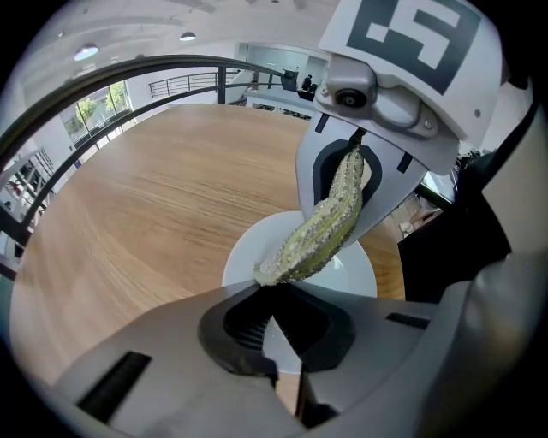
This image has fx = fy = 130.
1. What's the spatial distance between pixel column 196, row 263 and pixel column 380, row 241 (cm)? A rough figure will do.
Approx. 28 cm.
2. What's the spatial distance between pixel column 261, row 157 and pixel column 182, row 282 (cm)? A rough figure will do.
Approx. 24 cm.
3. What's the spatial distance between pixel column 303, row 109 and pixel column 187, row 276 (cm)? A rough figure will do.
Approx. 110 cm.
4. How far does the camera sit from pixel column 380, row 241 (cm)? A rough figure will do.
Approx. 19 cm.
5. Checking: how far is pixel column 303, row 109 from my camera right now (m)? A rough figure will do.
Approx. 0.76 m.
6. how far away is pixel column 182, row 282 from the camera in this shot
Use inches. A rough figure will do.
Approx. 4 in.
